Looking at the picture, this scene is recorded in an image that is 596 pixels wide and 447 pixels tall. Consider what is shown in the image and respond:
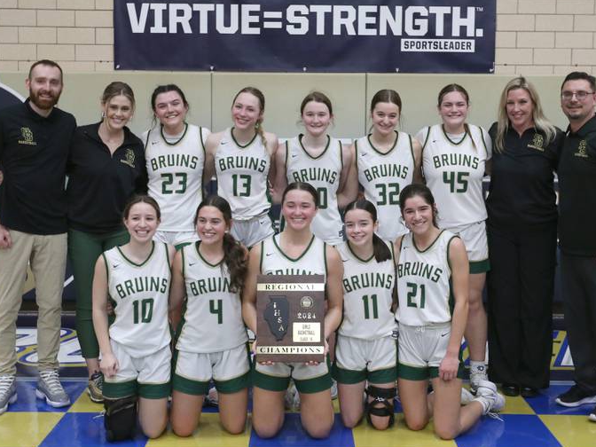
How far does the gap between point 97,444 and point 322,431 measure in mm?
1105

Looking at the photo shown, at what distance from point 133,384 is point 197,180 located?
4.07 ft

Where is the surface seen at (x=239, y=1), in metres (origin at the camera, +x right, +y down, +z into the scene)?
(-0.49, -1.84, 5.83)

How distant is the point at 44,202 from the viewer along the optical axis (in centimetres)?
391

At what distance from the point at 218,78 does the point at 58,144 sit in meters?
2.12

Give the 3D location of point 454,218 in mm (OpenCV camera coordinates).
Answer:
(898, -28, 4031)

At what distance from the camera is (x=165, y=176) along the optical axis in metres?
4.06

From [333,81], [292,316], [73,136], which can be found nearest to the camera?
[292,316]

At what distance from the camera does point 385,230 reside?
4056 mm

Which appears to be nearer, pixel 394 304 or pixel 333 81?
pixel 394 304

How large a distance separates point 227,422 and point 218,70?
10.7 ft

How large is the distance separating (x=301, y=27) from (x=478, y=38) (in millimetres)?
1486

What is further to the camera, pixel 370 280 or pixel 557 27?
pixel 557 27

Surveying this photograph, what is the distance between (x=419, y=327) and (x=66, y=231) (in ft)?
6.73

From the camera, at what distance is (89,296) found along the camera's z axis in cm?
403

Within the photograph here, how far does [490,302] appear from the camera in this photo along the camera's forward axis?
425 centimetres

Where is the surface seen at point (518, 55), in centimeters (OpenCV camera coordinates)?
(187, -143, 599)

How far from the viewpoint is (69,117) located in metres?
4.10

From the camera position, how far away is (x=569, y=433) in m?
3.61

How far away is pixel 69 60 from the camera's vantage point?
6052 mm

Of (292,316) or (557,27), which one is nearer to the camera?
(292,316)

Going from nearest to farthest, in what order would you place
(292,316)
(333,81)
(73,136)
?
(292,316) < (73,136) < (333,81)

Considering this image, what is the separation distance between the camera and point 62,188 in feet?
13.1
